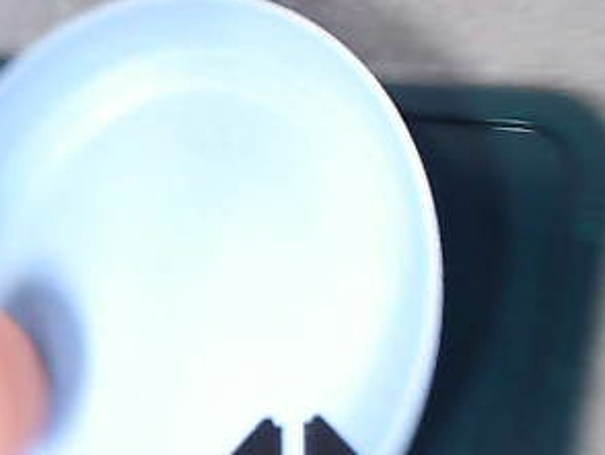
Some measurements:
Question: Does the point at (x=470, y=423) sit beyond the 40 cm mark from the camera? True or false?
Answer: false

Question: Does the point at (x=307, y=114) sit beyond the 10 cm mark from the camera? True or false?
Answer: true

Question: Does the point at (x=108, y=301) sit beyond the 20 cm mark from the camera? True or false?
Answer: true

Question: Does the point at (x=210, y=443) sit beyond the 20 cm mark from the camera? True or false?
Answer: true

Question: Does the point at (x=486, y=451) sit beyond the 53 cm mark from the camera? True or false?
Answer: false

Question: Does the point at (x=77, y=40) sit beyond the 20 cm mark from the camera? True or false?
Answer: true

